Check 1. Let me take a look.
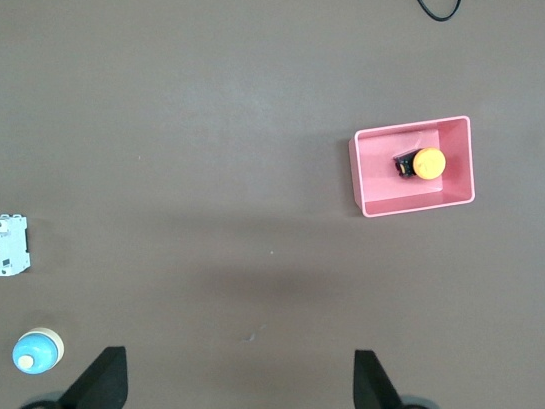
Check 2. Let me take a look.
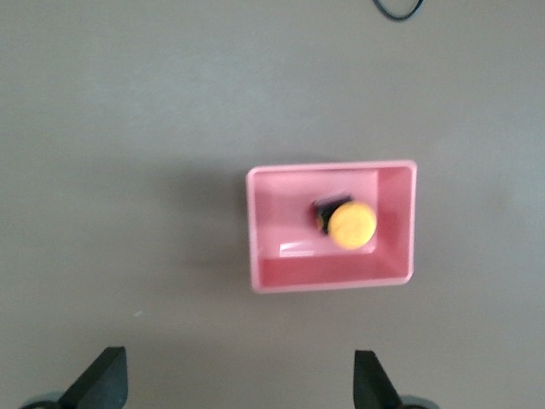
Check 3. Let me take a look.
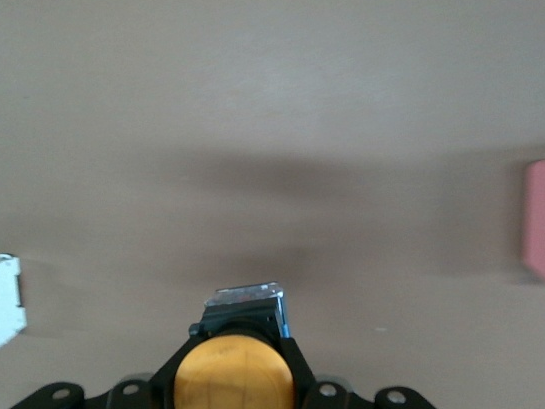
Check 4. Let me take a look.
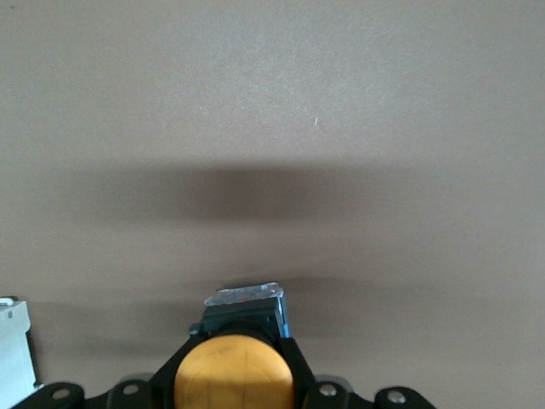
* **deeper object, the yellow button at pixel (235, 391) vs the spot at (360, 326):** The spot at (360, 326)
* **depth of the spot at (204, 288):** 21 centimeters
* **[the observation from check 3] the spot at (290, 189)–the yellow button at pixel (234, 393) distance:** 23 centimeters
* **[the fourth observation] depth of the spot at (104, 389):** 22 centimeters
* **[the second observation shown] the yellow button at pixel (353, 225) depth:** 32 centimeters
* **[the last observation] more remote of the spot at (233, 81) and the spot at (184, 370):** The spot at (233, 81)
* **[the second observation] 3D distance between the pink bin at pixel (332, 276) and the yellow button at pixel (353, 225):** 7 centimeters
